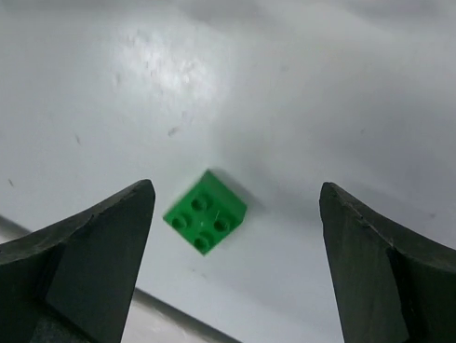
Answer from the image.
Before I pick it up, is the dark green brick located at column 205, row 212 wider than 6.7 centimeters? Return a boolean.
false
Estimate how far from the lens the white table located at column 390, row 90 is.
About 18.0 centimeters.
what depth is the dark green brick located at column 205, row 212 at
Roughly 19.2 centimeters from the viewpoint.
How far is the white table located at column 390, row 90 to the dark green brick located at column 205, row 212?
I get 11.2 centimeters.
